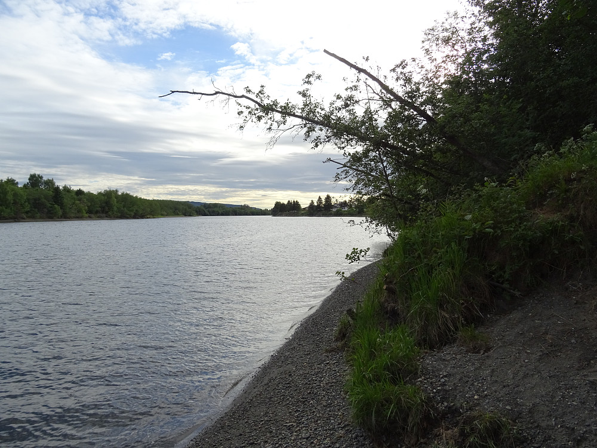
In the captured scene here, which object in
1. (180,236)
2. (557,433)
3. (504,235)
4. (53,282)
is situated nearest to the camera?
(557,433)

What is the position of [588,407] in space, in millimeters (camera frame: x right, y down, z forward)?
(2890, 1827, 3604)

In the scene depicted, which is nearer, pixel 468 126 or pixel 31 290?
pixel 468 126

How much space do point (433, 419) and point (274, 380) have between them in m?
3.97

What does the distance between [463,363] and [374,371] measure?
1182mm

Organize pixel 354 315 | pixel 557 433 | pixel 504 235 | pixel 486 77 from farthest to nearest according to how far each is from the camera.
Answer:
pixel 486 77 > pixel 354 315 > pixel 504 235 > pixel 557 433

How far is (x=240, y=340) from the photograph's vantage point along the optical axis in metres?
11.6

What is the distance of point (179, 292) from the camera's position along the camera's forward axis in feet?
62.1

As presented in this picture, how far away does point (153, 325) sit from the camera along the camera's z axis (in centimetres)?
1316

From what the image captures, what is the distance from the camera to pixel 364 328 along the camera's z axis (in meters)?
7.04

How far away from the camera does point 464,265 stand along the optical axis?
6180 mm

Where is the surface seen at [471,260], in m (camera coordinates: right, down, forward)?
(2.97, 0.63, 6.19)

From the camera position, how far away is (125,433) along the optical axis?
22.1 ft

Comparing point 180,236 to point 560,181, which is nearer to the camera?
point 560,181

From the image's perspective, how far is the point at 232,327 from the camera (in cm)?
1288

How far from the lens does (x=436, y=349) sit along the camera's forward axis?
5500mm

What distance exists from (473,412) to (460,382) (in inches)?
20.3

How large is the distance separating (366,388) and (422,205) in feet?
17.1

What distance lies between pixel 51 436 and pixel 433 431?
6857 millimetres

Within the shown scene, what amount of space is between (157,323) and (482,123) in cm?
1252

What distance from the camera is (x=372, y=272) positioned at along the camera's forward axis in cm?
1720

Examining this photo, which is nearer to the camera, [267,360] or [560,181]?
[560,181]

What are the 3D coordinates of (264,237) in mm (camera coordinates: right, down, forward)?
(-6017, 2354, 63469)
